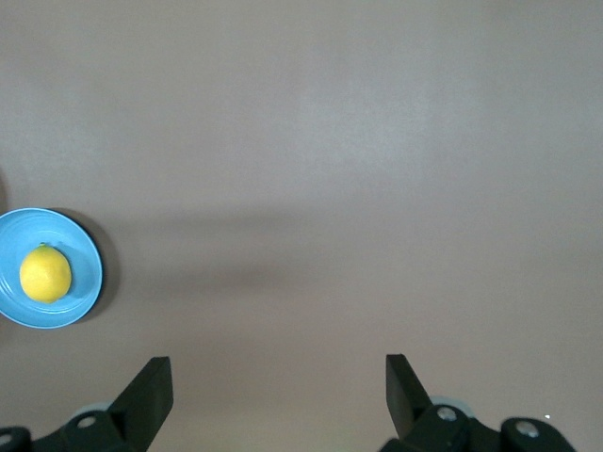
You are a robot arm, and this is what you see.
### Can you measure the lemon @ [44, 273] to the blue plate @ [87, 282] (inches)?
roughly 2.5 in

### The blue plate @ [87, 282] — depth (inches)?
Around 23.1 in.

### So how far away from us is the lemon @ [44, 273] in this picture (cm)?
It's 54.0 cm away.

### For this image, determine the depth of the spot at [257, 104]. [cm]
55.7 cm, roughly.

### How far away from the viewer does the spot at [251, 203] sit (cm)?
58.0 cm.

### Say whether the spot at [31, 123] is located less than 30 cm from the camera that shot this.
no

